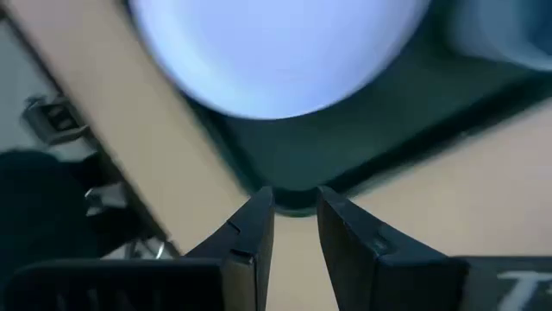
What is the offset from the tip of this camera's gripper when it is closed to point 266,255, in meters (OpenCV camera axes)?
(-0.013, 0.008, -0.037)

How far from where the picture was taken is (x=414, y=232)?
0.30 metres

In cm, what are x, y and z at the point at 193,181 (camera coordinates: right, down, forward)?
(-9.9, 3.4, 34.1)

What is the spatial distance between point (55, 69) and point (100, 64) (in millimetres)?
71

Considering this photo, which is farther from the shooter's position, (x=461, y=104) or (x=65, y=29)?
(x=65, y=29)

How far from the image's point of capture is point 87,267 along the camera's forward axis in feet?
0.11

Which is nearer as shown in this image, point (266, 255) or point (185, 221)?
point (266, 255)

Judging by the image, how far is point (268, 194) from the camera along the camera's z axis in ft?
0.32

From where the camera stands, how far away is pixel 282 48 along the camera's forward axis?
0.897 feet

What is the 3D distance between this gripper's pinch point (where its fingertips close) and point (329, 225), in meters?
0.02

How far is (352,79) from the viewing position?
246 mm

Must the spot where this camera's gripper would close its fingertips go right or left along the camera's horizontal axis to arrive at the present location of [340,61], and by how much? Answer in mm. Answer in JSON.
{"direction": "right", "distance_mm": 49}

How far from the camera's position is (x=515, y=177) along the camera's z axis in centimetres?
25.6

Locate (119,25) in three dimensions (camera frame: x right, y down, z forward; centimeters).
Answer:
(-17.7, -14.6, 31.5)

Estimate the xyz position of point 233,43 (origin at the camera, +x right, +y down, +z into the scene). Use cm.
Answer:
(-4.2, -11.1, 28.2)

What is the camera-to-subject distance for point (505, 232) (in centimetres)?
27.4

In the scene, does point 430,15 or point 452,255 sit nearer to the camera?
point 430,15

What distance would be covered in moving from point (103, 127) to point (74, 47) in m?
0.10

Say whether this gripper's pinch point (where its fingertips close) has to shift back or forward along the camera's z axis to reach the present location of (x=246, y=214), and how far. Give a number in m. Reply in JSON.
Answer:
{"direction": "back", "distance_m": 0.029}

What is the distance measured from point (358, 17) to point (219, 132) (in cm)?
17.8

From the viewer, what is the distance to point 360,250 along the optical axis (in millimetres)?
69

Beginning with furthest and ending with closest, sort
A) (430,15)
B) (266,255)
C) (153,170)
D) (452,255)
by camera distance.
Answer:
(153,170) > (452,255) > (430,15) > (266,255)

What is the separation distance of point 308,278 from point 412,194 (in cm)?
17.0

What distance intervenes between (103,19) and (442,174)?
40.2cm

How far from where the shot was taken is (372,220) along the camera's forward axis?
77 mm

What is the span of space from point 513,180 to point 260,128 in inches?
9.69

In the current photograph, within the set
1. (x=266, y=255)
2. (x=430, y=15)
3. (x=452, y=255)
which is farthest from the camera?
(x=452, y=255)
